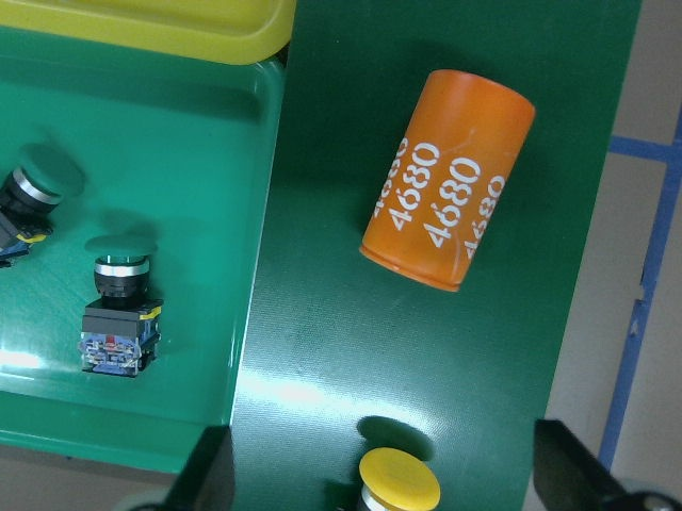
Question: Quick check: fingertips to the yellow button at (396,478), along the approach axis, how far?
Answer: 61 mm

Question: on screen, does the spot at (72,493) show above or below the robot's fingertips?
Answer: below

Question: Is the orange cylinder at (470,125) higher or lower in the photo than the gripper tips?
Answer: higher

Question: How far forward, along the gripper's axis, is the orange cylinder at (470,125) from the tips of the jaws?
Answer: 28 mm

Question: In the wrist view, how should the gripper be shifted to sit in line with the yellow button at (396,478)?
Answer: 13 mm right; 51 mm down

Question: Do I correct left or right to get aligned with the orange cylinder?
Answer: right

